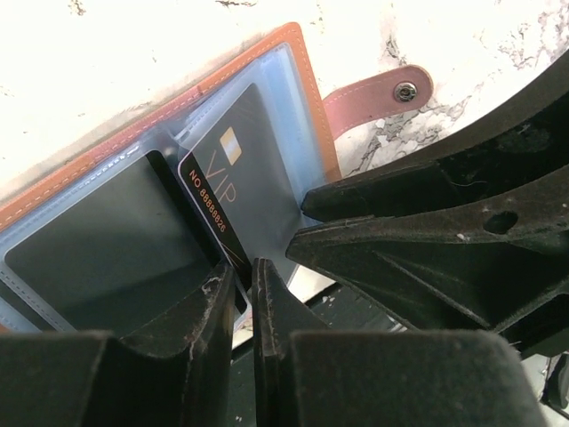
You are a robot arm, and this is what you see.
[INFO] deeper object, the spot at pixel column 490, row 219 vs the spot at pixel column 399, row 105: spot at pixel column 399, row 105
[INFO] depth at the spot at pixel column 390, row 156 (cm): 24
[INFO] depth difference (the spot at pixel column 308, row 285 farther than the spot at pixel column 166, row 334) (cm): 14
